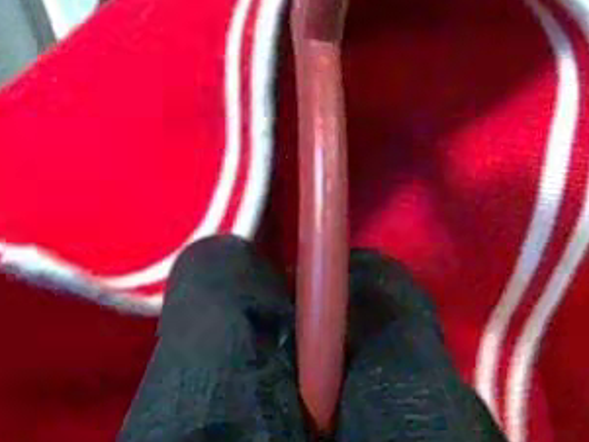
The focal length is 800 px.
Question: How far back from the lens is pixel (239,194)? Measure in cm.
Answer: 10.3 cm.

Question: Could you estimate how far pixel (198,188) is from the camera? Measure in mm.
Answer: 107 mm.

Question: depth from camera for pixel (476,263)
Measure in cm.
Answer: 11.0 cm.

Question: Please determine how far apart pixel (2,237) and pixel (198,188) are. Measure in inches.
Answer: 1.1 in.

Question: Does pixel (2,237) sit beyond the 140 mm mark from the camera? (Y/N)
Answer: N.

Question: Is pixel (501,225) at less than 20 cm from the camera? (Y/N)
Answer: Y.

